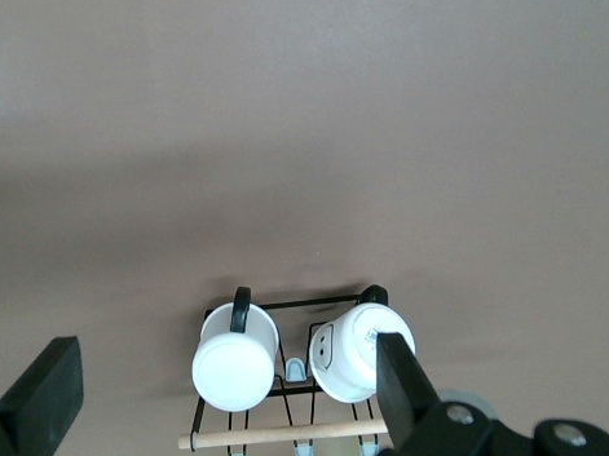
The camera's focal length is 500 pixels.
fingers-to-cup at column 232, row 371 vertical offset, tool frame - 0.208 m down
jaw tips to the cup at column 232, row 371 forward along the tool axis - 0.350 m
